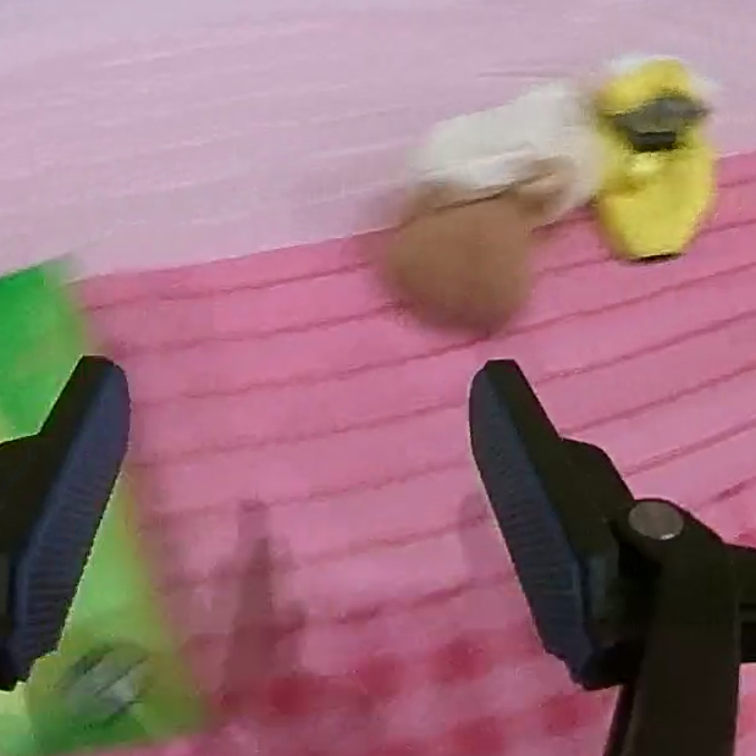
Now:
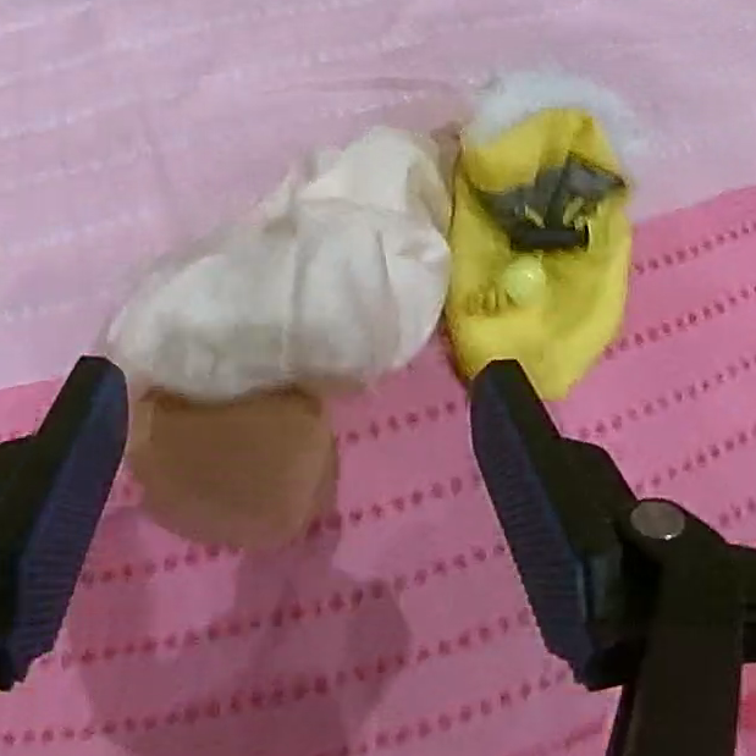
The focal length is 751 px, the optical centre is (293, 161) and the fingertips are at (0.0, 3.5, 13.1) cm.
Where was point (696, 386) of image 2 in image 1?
out of view
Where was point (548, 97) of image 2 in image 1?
[650, 59]
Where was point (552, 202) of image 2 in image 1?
[657, 119]
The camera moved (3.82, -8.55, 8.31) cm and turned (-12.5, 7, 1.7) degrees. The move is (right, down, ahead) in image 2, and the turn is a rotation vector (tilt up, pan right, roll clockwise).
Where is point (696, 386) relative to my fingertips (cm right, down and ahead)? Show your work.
In image 1: out of view, so can't triangulate
Depth by eye ≈ 17.9 cm
Right of the camera ≈ 11.1 cm
Down from the camera ≈ 6.2 cm
From the fingertips = (right, down, depth) - fingertips = (11.1, 6.2, 17.9) - (0.0, 3.5, 13.1) = (11.1, 2.7, 4.8) cm
If I closed now, would that point be between the fingertips? no
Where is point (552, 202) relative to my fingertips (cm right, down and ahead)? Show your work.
In image 1: (657, 119)
Lens distortion: noticeable, but triangulation still works here
With the camera's turn undone = (657, 119) rotated by (12.5, -7, -1.7) degrees = (557, -53)
Parallax in y = -53 - 202 = -255 px
Pixels from centre = -53 - 161 = -214 px
Depth = (focal length * move down - pixels from centre * move ahead) / parallax = (751 * (-8.55) - (-214) * 8.31) / (-255) = (-6421.05 - (-1778.34)) / (-255) = -4642.71 / (-255) = 18.2 cm
Right of the camera ≈ 6.6 cm
Down from the camera ≈ 1.0 cm
From the fingertips = (right, down, depth) - fingertips = (6.6, 1.0, 18.2) - (0.0, 3.5, 13.1) = (6.6, -2.5, 5.1) cm
If I closed now, would that point be between the fingertips? no
